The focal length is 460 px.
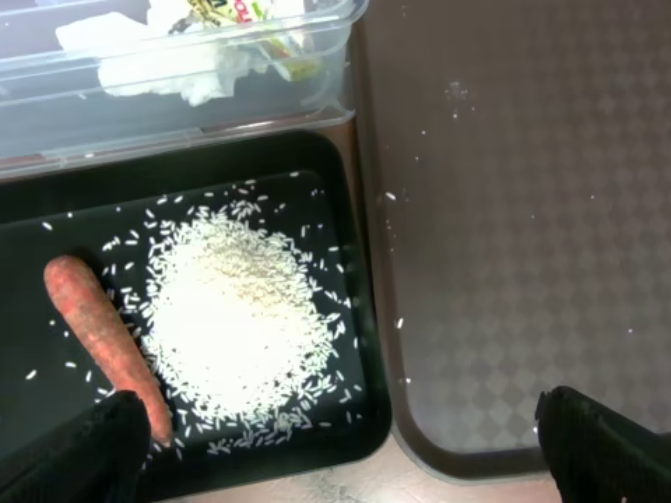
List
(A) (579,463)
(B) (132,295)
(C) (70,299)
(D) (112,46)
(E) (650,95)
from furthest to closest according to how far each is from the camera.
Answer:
(E) (650,95) > (B) (132,295) > (C) (70,299) > (D) (112,46) > (A) (579,463)

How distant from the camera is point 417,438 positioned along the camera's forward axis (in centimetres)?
26.8

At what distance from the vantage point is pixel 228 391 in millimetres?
273

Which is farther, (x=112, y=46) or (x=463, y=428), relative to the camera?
(x=463, y=428)

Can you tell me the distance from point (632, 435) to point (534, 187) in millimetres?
256

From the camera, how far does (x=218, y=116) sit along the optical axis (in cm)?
29.0

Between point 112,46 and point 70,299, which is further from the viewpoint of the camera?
point 70,299

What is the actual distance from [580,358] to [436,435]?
0.102 meters

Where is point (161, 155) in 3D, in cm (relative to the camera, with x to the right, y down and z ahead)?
(-10.4, -5.7, 27.2)

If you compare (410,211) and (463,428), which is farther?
(410,211)

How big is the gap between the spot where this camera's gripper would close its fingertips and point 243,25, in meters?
0.184

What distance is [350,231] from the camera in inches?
11.33

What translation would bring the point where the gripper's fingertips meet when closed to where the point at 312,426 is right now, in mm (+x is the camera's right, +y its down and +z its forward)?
(-14, 71, 176)

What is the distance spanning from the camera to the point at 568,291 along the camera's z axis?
0.287 metres

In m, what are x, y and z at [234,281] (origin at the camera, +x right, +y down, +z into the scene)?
(-0.063, 0.019, 0.285)

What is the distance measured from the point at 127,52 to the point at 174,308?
0.147 metres

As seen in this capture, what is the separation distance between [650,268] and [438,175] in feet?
0.492

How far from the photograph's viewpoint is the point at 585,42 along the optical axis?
32.3 centimetres

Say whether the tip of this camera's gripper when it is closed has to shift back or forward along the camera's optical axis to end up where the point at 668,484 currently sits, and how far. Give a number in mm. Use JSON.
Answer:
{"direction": "back", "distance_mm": 35}

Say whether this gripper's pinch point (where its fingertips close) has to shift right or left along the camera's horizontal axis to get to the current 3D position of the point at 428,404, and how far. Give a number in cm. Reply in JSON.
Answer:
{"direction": "right", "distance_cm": 5.6}

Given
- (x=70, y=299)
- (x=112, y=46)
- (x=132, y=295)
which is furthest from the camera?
(x=132, y=295)

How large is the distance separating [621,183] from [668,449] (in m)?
0.285

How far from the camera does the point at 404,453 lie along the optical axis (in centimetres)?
26.7

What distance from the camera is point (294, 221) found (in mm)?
295

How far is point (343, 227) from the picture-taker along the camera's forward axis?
29.3 centimetres

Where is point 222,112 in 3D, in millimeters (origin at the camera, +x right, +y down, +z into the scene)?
(-71, -87, 286)

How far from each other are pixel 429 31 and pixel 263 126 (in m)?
0.139
